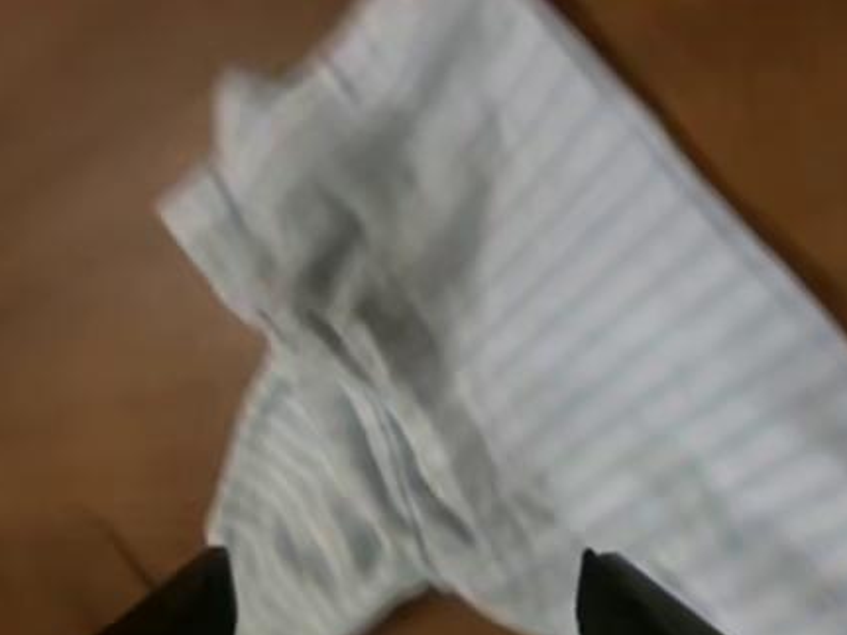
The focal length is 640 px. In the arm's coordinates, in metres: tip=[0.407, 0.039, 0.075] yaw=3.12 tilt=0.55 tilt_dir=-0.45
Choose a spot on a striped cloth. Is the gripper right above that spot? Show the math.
Striped cloth: at (561, 380)
Spot straight below the gripper: (583, 419)
Offset right in the picture ≈ -0.007 m
Offset up in the picture ≈ 0.010 m
Picture right, in the arm's axes = (cos(yaw), sin(yaw)) = (cos(3.12), sin(3.12)) = (-1.000, 0.022)
Picture up, in the arm's axes = (-sin(yaw), cos(yaw)) = (-0.022, -1.000)
Move = offset right · picture right + offset up · picture up = -0.007 · (-1.000, 0.022) + 0.010 · (-0.022, -1.000) = (0.007, -0.010) m
New position = tip + move = (0.407, 0.039) + (0.007, -0.010) = (0.414, 0.029) m
Distance to move = √(0.007² + (-0.010)²) = 0.012 m
Lined up (within 0.02 m)? 0.012 < 0.02, so yes
